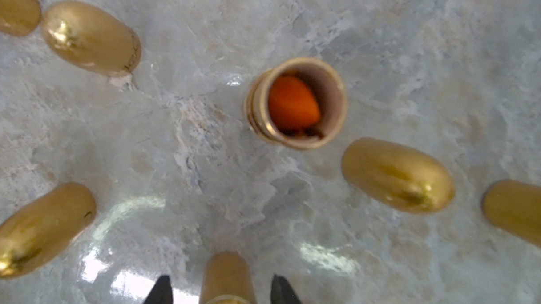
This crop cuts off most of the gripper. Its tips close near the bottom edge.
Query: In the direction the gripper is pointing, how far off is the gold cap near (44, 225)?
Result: That'd be 0.006 metres.
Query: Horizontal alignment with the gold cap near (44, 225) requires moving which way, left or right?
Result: left
